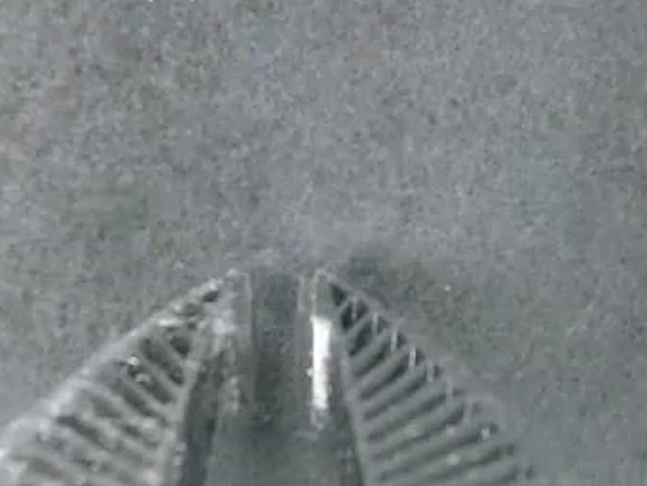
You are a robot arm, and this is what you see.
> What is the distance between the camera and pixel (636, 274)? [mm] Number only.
149
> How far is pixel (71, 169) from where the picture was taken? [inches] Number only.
5.1
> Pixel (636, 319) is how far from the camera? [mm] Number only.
149
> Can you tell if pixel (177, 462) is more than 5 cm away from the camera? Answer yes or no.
yes
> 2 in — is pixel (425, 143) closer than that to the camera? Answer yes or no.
no
